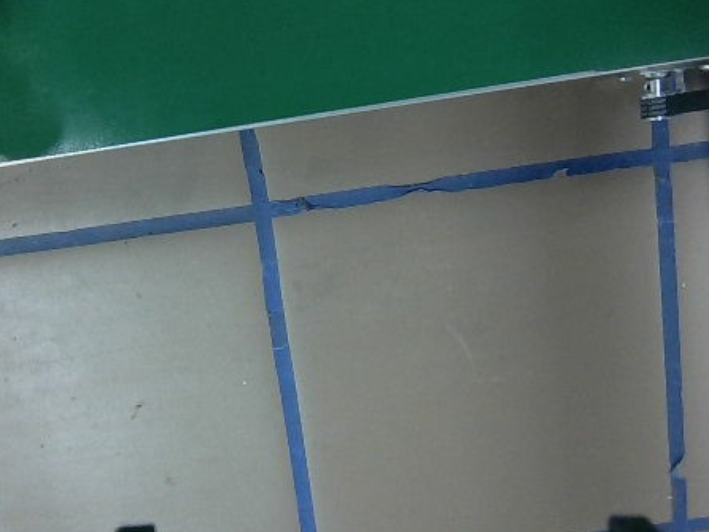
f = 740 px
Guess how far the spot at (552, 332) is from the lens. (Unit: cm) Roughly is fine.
Roughly 46 cm from the viewpoint.
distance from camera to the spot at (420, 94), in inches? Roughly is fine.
Roughly 14 in.
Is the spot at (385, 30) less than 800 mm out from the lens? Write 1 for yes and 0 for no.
1
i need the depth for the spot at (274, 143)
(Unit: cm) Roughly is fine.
The depth is 43 cm.
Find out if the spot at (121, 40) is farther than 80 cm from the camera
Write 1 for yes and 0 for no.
0
